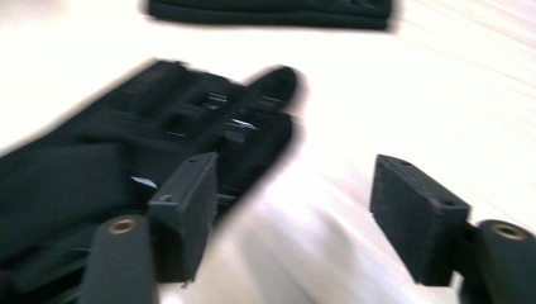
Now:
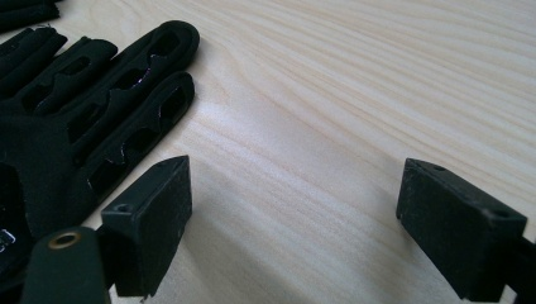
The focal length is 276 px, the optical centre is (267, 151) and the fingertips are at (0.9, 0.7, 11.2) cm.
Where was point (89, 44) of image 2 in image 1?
[211, 80]
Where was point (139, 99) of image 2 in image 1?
[252, 133]
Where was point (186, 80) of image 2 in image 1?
[286, 120]
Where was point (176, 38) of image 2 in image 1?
[283, 81]
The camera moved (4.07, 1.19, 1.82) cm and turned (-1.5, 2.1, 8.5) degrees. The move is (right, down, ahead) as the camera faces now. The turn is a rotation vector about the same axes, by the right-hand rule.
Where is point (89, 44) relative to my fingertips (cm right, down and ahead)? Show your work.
Same point in image 1: (211, 80)
Lens distortion: small
Without the rotation = (211, 80) rotated by (1.5, -2.1, -8.5) degrees = (189, 82)
Disparity in x = 189 - 89 = 100 px
Pixels from centre = 189 - 267 = -78 px
Depth = (focal length * move right - pixels from centre * move ahead) / disparity = (276 * 4.07 - (-78) * 1.82) / 100 = (1123.32 - (-141.96)) / 100 = 1265.28 / 100 = 12.7 cm
Right of the camera = (x - centre x) * depth / focal length = (89 - 267) * 12.7 / 276 = -8.2 cm
Down from the camera = (y - centre y) * depth / focal length = (44 - 151) * 12.7 / 276 = -4.9 cm
From the fingertips = (right, down, depth) - fingertips = (-8.2, -4.9, 12.7) - (0.9, 0.7, 11.2) = (-9.1, -5.6, 1.5) cm
Would closing now pinch that exact spot? no
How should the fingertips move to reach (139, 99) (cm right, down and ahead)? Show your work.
Same point in image 1: (252, 133)
Lens distortion: small
Without the rotation = (252, 133) rotated by (1.5, -2.1, -8.5) degrees = (239, 129)
Disparity in x = 239 - 139 = 100 px
Pixels from centre = 239 - 267 = -28 px
Depth = (focal length * move right - pixels from centre * move ahead) / disparity = (276 * 4.07 - (-28) * 1.82) / 100 = (1123.32 - (-50.96)) / 100 = 1174.28 / 100 = 11.7 cm
Right of the camera = (x - centre x) * depth / focal length = (139 - 267) * 11.7 / 276 = -5.4 cm
Down from the camera = (y - centre y) * depth / focal length = (99 - 151) * 11.7 / 276 = -2.2 cm
From the fingertips = (right, down, depth) - fingertips = (-5.4, -2.2, 11.7) - (0.9, 0.7, 11.2) = (-6.3, -2.9, 0.5) cm
Would closing now pinch that exact spot? no
